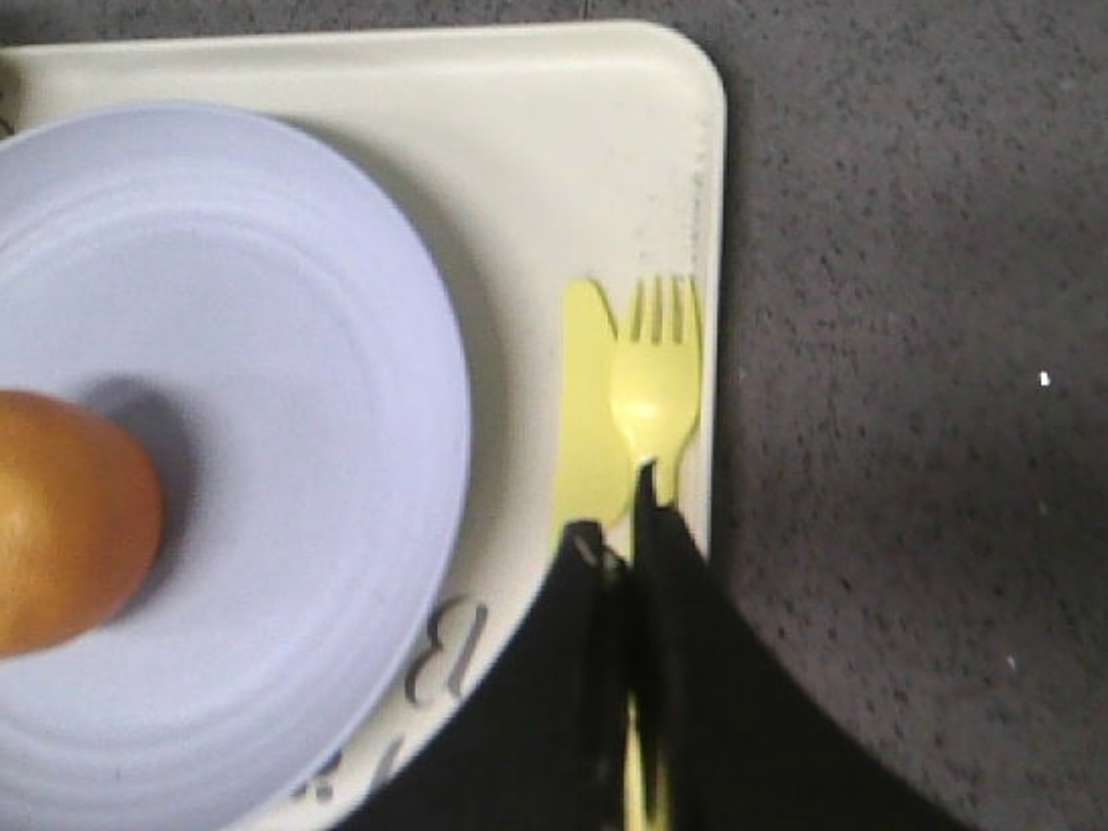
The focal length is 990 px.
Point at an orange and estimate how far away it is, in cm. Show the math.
Position in the image: (47, 530)
Endpoints: (64, 404), (64, 641)
Apparent span = 641 - 404 = 237 px
Actual span ≈ 6.2 cm
Distance = focal length × actual span / apparent span = 990 × 6.2 / 237 = 25.9 cm
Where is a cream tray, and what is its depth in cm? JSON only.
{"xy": [576, 124], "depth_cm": 31.3}
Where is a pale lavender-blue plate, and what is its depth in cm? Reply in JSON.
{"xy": [231, 307], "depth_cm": 31.8}
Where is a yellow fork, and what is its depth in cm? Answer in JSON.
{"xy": [655, 375], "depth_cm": 28.0}
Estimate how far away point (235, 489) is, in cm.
30.0
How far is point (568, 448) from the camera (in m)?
0.283
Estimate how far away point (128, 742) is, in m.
0.285
